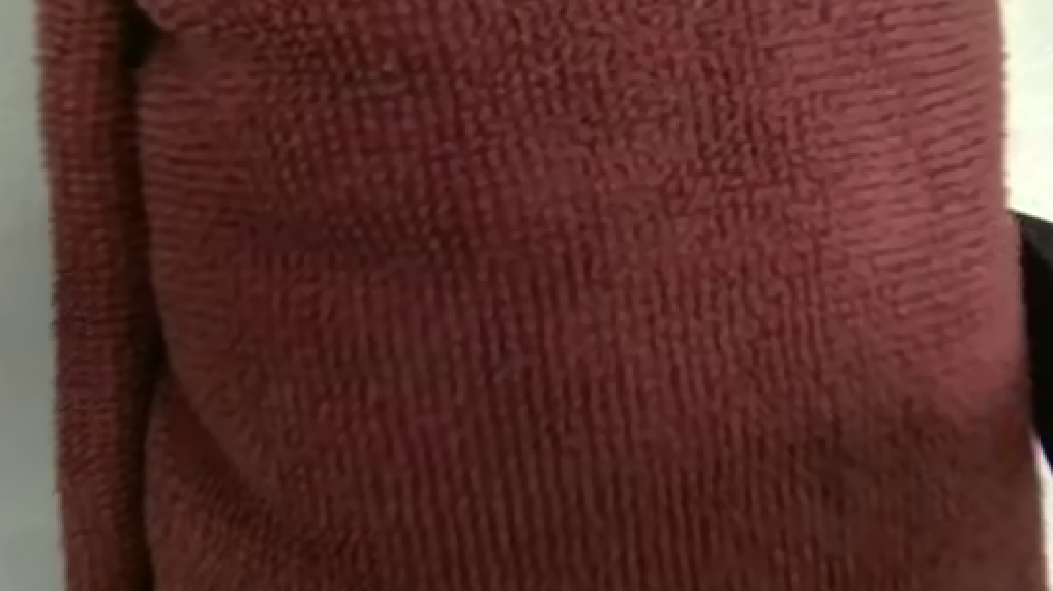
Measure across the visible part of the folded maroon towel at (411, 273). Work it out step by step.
Actual size ~ 7.7 cm
Endpoints: (56, 298), (1016, 233)
Size in the image = sqrt((1016 - 56)**2 + (298 - 233)**2) = 962 px
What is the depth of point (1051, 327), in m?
0.108
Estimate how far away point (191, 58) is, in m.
0.096
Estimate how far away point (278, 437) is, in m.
0.097
